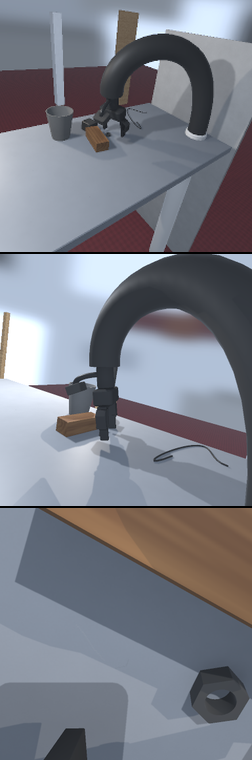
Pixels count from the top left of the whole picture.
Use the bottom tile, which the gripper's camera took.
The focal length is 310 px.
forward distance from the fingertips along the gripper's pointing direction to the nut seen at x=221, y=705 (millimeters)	7
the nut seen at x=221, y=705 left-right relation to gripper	right
